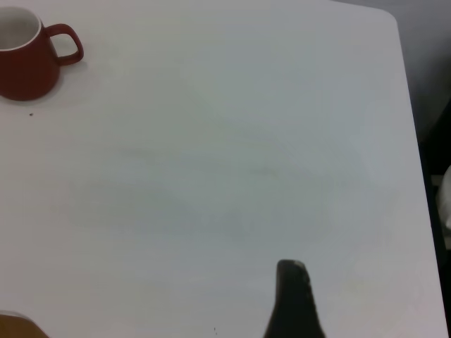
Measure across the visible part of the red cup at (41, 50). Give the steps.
Actual span ≈ 9.2 cm
Edges: (41, 21), (41, 96)
Span in pixels = 96 - 21 = 75 px
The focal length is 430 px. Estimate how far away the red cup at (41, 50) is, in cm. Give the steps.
Distance from the camera = focal length · actual span / span in pixels = 430 · 9.2 / 75 = 52.7 cm
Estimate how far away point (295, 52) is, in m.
0.637
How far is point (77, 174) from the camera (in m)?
0.504
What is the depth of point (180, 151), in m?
0.532
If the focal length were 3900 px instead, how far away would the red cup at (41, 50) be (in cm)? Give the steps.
Distance from the camera = focal length · actual span / span in pixels = 3900 · 9.2 / 75 = 478.4 cm
